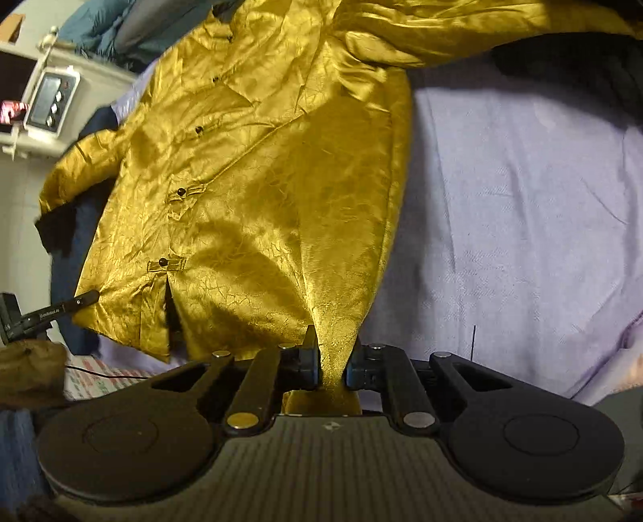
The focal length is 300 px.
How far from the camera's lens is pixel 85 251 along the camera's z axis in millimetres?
487

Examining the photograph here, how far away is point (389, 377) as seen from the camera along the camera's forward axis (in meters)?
0.076

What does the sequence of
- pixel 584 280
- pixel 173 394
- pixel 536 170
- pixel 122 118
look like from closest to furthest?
pixel 173 394 < pixel 584 280 < pixel 536 170 < pixel 122 118

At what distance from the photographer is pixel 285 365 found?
90mm

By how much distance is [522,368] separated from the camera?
149 millimetres

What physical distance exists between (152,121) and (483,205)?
43.9cm

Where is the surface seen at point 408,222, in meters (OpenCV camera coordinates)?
(0.054, -0.028, 0.196)

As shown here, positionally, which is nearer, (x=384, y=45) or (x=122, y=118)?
(x=384, y=45)

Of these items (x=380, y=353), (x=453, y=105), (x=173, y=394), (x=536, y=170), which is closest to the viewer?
(x=173, y=394)

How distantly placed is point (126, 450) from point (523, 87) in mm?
272

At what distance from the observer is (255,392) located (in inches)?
2.64

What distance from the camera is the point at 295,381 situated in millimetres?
90

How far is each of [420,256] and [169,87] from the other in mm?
429

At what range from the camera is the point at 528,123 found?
0.517ft

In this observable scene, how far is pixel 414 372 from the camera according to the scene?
79 millimetres

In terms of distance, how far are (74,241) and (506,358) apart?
0.735 metres

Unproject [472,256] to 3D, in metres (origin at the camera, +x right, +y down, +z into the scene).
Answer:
(0.089, -0.004, 0.171)

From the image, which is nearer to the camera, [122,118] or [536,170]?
[536,170]

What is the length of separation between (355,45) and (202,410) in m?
0.230

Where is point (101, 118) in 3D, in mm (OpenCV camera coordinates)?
(-554, -353, 501)

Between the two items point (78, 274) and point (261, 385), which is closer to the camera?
point (261, 385)

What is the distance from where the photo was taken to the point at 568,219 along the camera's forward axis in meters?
0.142

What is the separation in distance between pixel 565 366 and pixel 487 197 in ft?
0.400
